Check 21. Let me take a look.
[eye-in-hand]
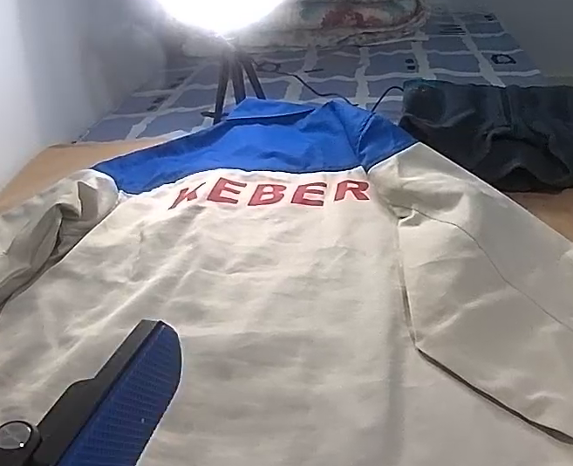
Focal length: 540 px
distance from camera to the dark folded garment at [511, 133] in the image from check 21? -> ~60.3 cm
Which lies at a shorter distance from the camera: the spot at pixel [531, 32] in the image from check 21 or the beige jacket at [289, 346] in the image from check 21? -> the beige jacket at [289, 346] in the image from check 21
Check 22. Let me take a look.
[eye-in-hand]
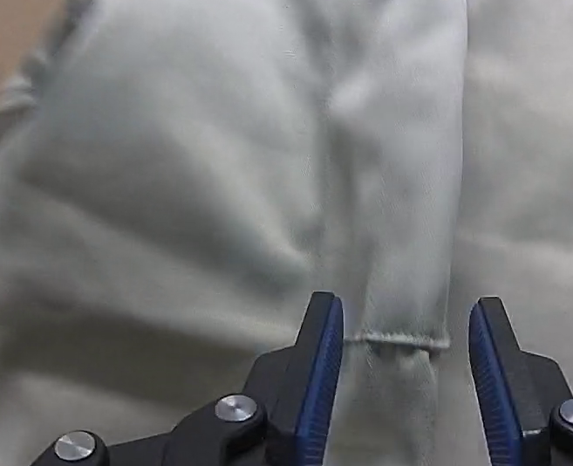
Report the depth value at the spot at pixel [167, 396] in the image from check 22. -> ~16.9 cm
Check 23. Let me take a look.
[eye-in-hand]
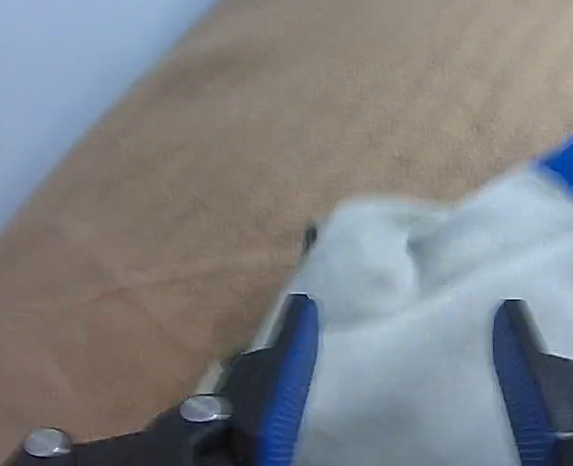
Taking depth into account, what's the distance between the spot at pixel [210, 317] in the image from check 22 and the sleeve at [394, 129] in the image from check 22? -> ~8.1 cm
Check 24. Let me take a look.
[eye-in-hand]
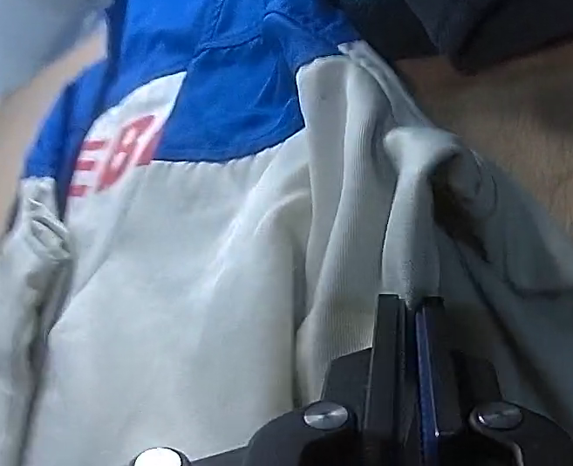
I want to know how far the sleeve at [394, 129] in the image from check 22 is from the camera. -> ~16.1 cm
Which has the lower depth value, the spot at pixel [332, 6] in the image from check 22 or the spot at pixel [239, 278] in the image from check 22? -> the spot at pixel [239, 278] in the image from check 22
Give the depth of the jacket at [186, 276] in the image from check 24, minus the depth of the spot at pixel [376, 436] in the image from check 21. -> -11.2 cm
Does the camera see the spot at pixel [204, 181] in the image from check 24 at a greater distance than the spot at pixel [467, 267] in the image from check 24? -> yes
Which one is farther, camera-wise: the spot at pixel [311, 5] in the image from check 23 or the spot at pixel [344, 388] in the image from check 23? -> the spot at pixel [311, 5] in the image from check 23
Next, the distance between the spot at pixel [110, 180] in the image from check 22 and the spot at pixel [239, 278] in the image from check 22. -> ~5.4 cm
